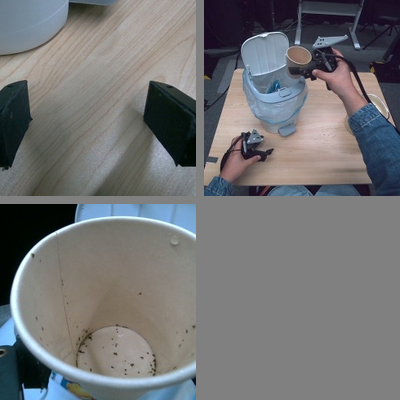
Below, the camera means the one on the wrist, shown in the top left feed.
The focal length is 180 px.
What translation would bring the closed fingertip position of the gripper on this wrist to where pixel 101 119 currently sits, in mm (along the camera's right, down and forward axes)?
(6, 11, -7)

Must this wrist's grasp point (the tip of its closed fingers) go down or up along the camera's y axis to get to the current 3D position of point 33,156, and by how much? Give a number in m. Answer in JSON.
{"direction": "down", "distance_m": 0.029}

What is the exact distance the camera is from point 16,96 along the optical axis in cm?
7.3

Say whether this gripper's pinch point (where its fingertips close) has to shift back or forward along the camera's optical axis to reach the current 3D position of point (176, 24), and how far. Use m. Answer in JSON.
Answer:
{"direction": "forward", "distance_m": 0.036}

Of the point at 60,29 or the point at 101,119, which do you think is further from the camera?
the point at 60,29

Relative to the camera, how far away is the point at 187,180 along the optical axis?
0.096 metres

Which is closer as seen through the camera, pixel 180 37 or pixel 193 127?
pixel 193 127

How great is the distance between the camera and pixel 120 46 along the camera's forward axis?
131 millimetres

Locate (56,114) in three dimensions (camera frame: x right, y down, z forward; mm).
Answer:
(-24, 10, 102)

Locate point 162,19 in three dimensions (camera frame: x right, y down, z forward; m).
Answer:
(0.051, -0.063, 0.149)

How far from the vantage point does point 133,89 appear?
0.382 ft

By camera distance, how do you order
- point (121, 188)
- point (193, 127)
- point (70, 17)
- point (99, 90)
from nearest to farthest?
point (193, 127) → point (121, 188) → point (99, 90) → point (70, 17)

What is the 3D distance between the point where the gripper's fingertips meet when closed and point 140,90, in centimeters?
3.2

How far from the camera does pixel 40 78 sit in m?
0.111

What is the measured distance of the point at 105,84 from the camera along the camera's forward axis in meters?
0.115

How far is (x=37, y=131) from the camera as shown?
96 mm

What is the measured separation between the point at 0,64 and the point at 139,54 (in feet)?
0.316

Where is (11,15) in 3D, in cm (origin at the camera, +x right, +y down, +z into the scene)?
(-4.6, -4.4, 9.0)

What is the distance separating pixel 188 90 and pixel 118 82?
45 millimetres

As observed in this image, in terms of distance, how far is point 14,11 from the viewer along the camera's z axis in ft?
0.292

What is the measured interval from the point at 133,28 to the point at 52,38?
0.063m

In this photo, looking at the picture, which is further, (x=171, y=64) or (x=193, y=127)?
(x=171, y=64)

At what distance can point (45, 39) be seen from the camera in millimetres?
118

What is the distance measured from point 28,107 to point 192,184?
0.092 m

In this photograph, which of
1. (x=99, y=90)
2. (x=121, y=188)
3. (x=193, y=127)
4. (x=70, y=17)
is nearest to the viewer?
(x=193, y=127)

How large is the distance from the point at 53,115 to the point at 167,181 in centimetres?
7.0
